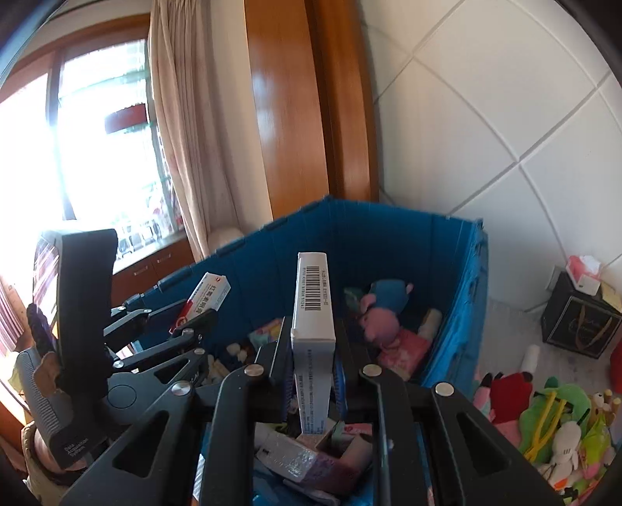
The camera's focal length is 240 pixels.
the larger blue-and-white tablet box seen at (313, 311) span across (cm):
2
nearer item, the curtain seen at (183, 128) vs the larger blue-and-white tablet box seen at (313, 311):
larger blue-and-white tablet box
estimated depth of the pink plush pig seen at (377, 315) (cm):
45
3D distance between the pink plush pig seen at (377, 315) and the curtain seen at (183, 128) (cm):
102
